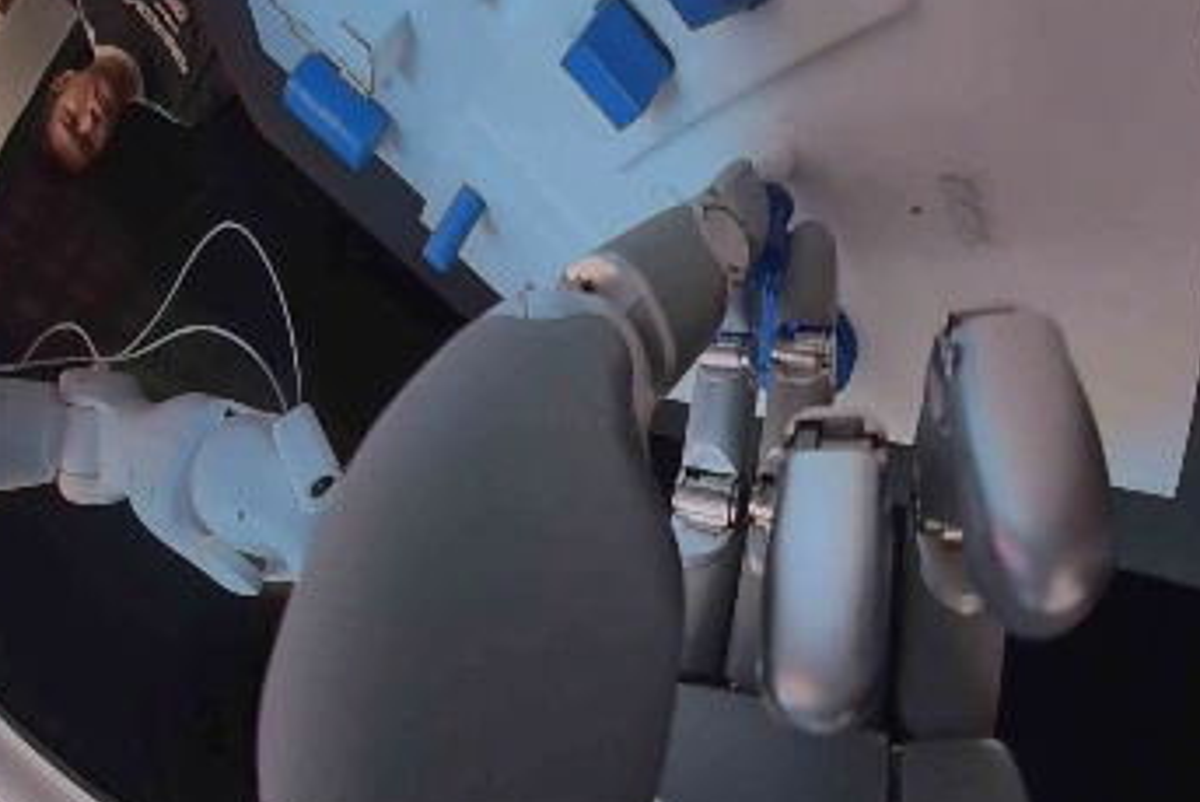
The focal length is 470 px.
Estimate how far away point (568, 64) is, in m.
0.101
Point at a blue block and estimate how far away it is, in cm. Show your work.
Pixel: (617, 54)
Edges: (588, 27), (653, 100)
Apparent size = sqrt((653 - 588)**2 + (100 - 27)**2) = 98 px
Physical size ~ 2.0 cm
Distance from the camera = focal length * physical size / apparent size = 470 * 2.0 / 98 = 9.6 cm
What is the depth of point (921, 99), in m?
0.083
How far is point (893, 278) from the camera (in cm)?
12.9
